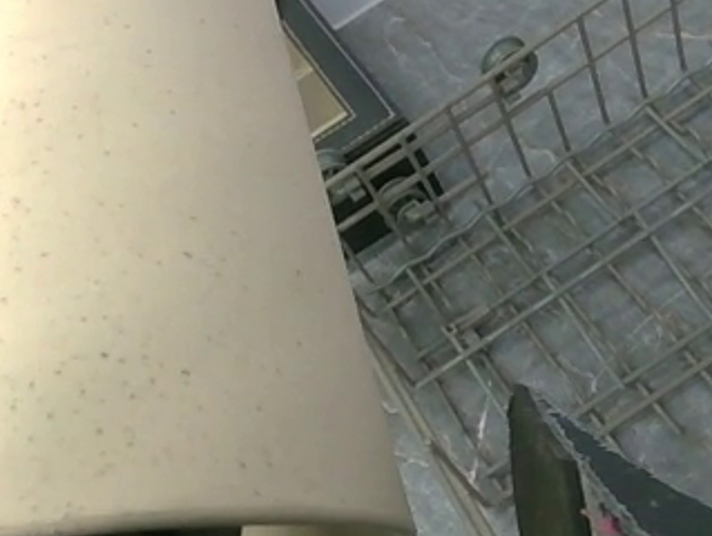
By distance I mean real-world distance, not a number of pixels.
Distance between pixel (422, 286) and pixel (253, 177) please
414 millimeters
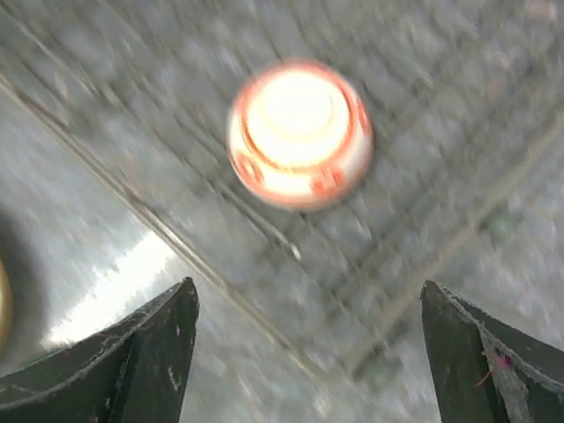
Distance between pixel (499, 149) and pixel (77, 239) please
346 millimeters
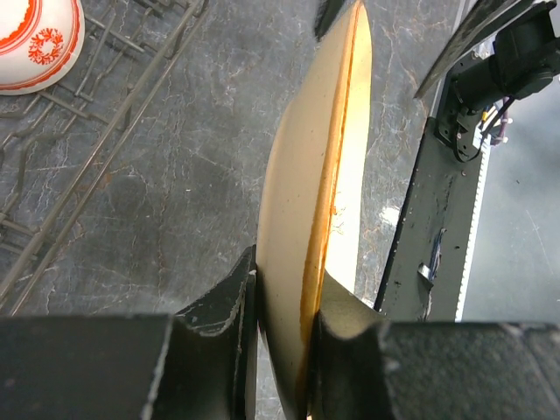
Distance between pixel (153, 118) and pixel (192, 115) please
37 millimeters
